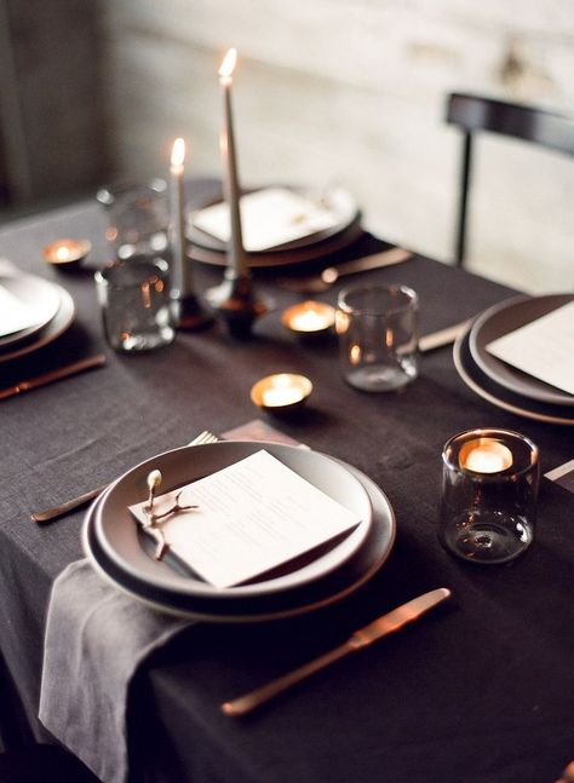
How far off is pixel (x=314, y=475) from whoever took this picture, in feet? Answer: approximately 4.6 feet
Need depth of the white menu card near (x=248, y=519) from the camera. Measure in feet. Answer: approximately 4.4 feet
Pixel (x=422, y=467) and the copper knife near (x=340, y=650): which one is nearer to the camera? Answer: the copper knife near (x=340, y=650)
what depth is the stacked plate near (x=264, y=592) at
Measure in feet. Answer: approximately 4.1 feet
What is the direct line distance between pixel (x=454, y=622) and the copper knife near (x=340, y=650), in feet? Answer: approximately 0.3 feet
